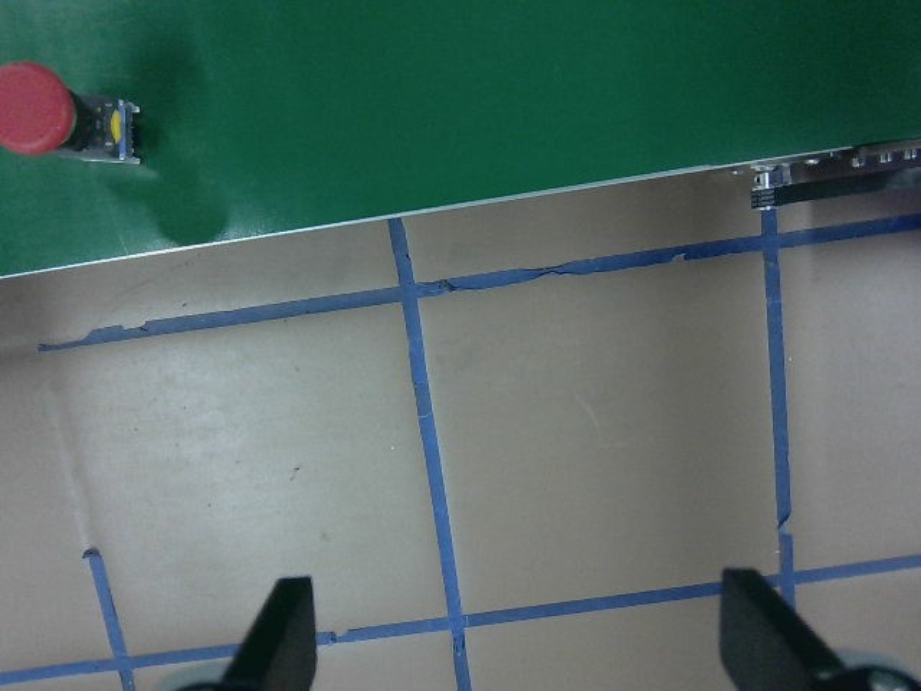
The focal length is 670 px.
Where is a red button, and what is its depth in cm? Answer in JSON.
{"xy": [36, 101], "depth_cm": 28.7}
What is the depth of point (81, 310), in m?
0.441
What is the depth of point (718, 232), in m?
0.434
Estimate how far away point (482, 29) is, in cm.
34.5
